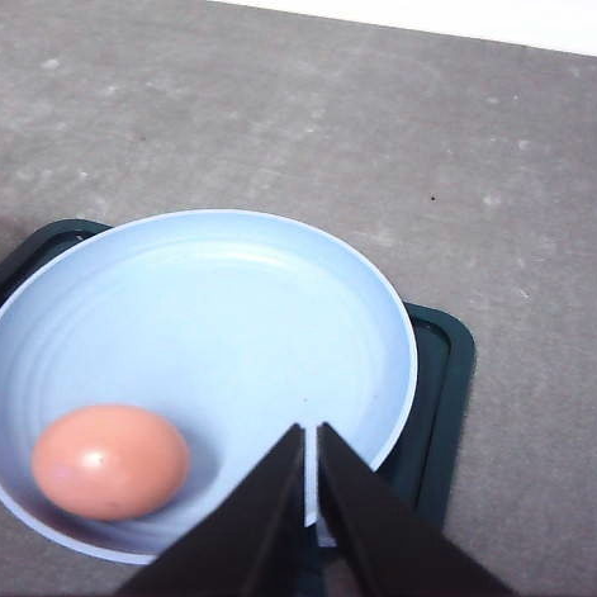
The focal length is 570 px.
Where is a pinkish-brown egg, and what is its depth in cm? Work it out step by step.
Position in the image: (110, 462)
Endpoints: (32, 462), (188, 462)
Apparent size = 188 - 32 = 156 px
True size ≈ 5.8 cm
Distance from the camera = focal length × true size / apparent size = 570 × 5.8 / 156 = 21.2 cm
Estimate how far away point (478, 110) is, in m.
0.483
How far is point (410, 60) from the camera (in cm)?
54.5
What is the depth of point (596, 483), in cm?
25.6
